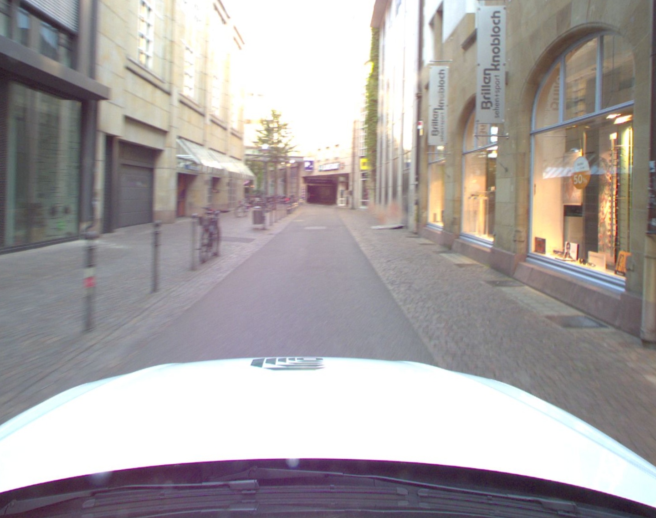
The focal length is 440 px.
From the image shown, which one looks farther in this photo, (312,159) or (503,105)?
(312,159)

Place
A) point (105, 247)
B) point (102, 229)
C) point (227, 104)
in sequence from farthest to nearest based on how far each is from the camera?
point (227, 104) → point (102, 229) → point (105, 247)

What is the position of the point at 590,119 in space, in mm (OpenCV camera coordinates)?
(3455, -1857, 6076)

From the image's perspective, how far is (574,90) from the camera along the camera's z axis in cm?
822

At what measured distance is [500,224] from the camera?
8765 millimetres

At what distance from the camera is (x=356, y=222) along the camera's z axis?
2245 cm

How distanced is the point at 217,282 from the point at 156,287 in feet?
3.75

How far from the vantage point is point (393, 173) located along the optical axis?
72.6 feet

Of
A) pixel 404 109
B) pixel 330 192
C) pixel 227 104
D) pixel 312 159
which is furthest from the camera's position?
pixel 330 192

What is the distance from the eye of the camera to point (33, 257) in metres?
8.61

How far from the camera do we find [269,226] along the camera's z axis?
65.6 feet

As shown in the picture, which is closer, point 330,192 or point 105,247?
point 105,247

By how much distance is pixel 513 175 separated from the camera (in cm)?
811

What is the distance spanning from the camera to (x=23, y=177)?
11241 mm

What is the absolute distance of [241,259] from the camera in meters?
10.2

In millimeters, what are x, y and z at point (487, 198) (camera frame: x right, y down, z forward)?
(3753, -1479, 10957)

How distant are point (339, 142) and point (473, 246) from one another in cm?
3318

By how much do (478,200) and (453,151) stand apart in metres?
1.43

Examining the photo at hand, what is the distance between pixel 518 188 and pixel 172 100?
1470 cm

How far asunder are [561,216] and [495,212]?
1.12m

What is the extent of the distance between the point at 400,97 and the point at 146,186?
11.7 metres

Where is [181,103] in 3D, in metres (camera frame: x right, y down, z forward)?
(-6.72, -6.94, 18.76)

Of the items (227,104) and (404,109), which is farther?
(227,104)
